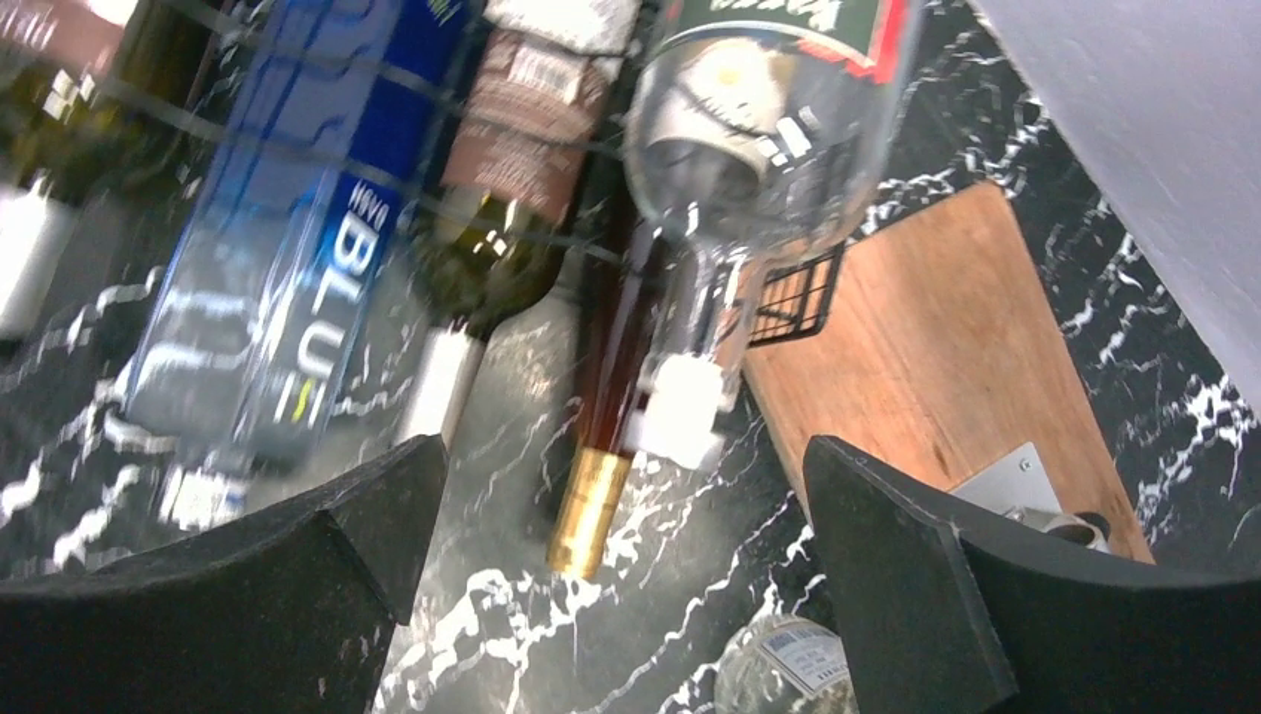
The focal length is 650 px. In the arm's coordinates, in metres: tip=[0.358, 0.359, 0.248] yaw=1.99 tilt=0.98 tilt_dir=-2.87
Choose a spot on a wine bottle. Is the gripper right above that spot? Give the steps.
Wine bottle: pixel (488, 271)
Going straight down, the gripper lands at: (536, 433)
Gap right in the image ≈ -0.029 m
Gap up in the image ≈ 0.077 m
Image right, in the arm's axes = (cos(yaw), sin(yaw)) = (cos(1.99), sin(1.99)) = (-0.407, 0.913)
Image up, in the arm's axes = (-sin(yaw), cos(yaw)) = (-0.913, -0.407)
Move = gap right × image right + gap up × image up = -0.029 × (-0.407, 0.913) + 0.077 × (-0.913, -0.407) = (-0.058, -0.058) m
New position = tip + move = (0.358, 0.359) + (-0.058, -0.058) = (0.300, 0.301) m
Distance to move = √((-0.058)² + (-0.058)²) = 0.082 m
Lined up (within 0.02 m)? 0.082 ≥ 0.02, so no
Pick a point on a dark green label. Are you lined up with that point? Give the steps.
Dark green label: pixel (851, 37)
Going straight down, the gripper lands at: (536, 433)
Gap right in the image ≈ 0.075 m
Gap up in the image ≈ 0.121 m
Image right, in the arm's axes = (cos(yaw), sin(yaw)) = (cos(1.99), sin(1.99)) = (-0.407, 0.913)
Image up, in the arm's axes = (-sin(yaw), cos(yaw)) = (-0.913, -0.407)
Move = gap right × image right + gap up × image up = 0.075 × (-0.407, 0.913) + 0.121 × (-0.913, -0.407) = (-0.141, 0.019) m
New position = tip + move = (0.358, 0.359) + (-0.141, 0.019) = (0.217, 0.378) m
Distance to move = √((-0.141)² + 0.019²) = 0.142 m
Lined up (within 0.02 m)? 0.142 ≥ 0.02, so no
